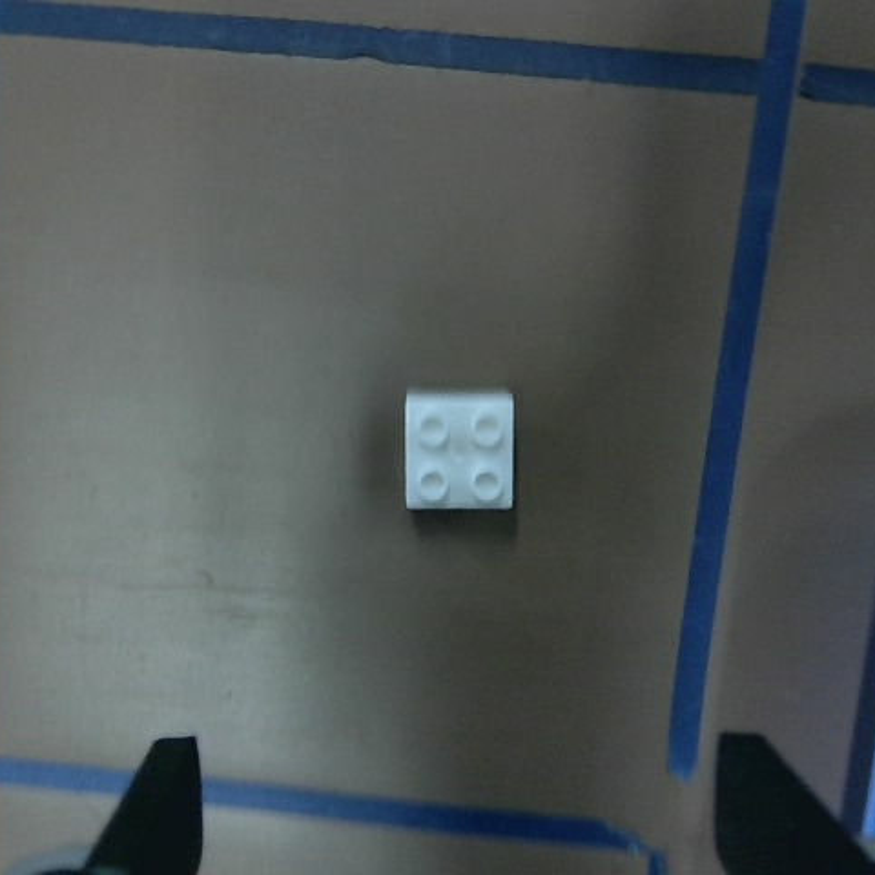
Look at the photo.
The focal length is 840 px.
Distance between end-effector fingertips and the block? In inches, please.
=> 4.4 in.
